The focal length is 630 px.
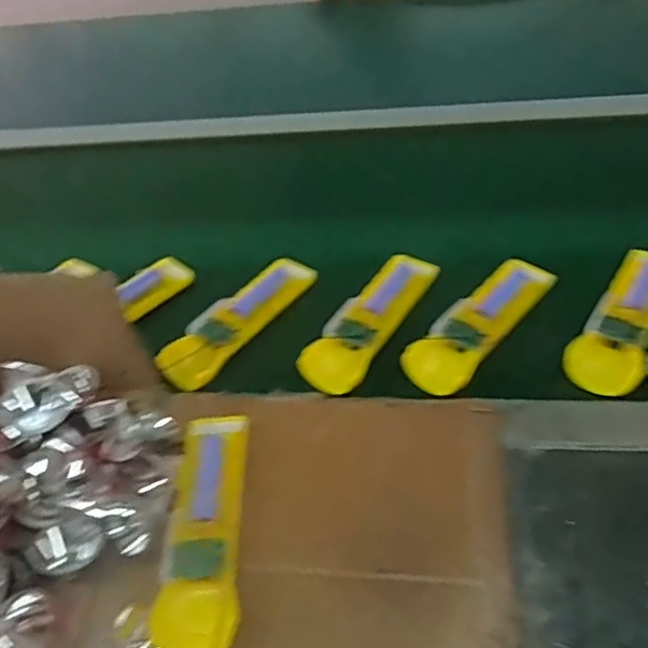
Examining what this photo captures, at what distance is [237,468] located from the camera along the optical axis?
0.443 metres

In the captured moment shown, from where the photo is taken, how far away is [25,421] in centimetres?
46.4

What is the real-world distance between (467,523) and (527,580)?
4.9 cm

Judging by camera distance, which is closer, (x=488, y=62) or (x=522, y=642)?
(x=522, y=642)

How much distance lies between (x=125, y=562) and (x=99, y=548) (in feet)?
0.063

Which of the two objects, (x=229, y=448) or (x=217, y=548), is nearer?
(x=217, y=548)

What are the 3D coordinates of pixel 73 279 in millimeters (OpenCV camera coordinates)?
(-180, -32, 450)

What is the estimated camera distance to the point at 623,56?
0.769 m

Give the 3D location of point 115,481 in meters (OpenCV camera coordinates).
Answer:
(-0.144, 0.109, 0.433)

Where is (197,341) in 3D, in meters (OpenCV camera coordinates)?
(-0.107, 0.015, 0.530)

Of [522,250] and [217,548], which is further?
[522,250]

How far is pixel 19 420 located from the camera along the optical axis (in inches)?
18.24

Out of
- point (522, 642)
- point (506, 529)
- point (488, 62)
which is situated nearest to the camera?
point (522, 642)

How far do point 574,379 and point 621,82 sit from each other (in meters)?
0.469

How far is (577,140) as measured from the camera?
616 mm

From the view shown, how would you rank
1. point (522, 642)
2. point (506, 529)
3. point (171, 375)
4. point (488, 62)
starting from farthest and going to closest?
point (488, 62), point (171, 375), point (506, 529), point (522, 642)

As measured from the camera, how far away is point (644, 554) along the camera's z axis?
39.7cm

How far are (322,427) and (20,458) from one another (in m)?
0.213

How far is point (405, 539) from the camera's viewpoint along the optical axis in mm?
413

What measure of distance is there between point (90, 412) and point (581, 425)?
1.177 feet

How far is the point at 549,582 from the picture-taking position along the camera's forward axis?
393 mm

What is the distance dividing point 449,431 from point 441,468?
32 millimetres

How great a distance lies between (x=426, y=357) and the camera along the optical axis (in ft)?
1.640
